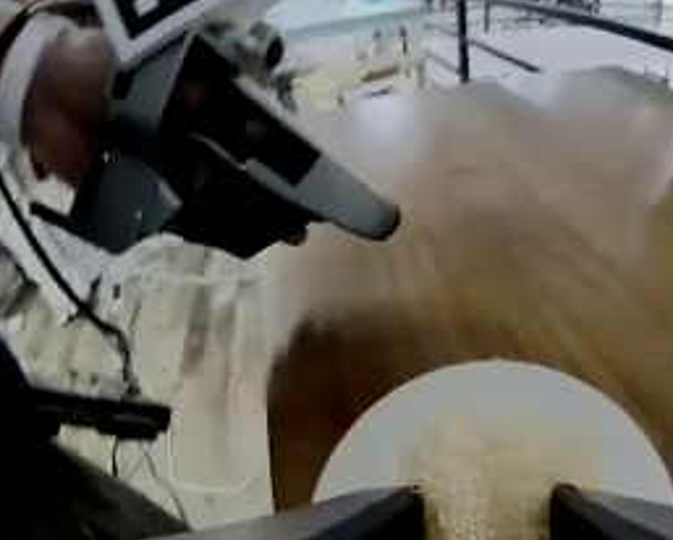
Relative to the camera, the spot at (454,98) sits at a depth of 21.0 inches.
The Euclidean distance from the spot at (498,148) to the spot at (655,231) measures 7.7 inches.
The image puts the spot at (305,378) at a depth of 9.2 inches.
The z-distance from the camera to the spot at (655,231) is 9.0 inches.
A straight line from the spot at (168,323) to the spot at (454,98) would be 59.6 inches long.
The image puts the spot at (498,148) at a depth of 15.1 inches.
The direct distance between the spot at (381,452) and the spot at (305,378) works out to 2.9 inches.
